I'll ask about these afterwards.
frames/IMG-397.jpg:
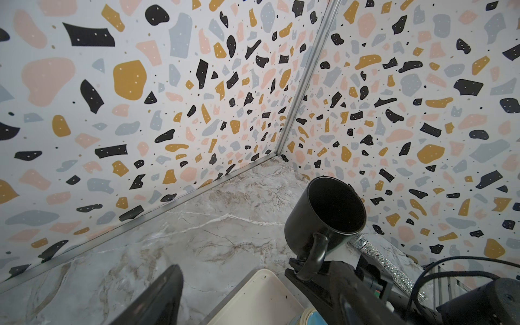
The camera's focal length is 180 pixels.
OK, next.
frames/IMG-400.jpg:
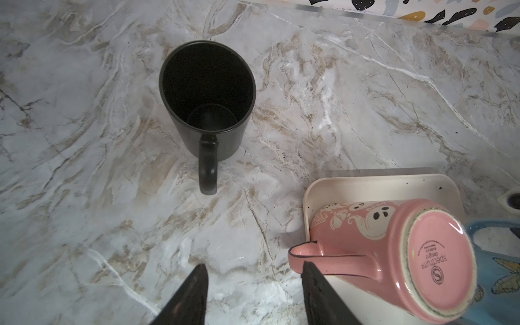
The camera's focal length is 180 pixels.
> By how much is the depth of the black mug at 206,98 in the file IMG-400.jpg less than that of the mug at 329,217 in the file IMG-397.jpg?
61 mm
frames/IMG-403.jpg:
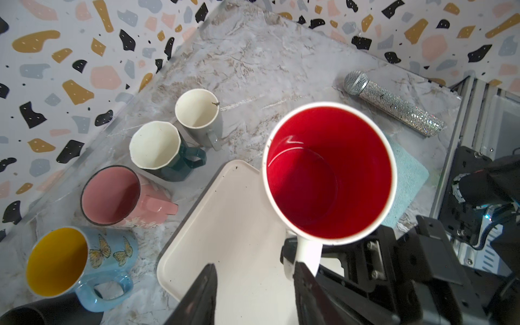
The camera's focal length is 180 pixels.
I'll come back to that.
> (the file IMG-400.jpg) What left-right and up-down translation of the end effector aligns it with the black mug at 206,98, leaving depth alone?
61 mm to the left / 61 mm up
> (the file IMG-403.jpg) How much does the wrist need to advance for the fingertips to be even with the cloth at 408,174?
~283 mm
